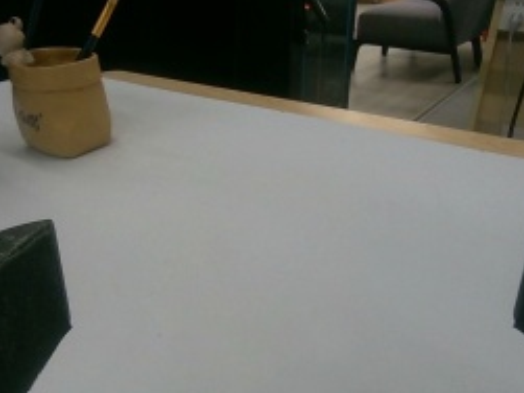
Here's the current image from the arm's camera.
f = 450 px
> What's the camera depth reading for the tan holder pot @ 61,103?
365 millimetres.
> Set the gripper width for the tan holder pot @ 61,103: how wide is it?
74 millimetres.
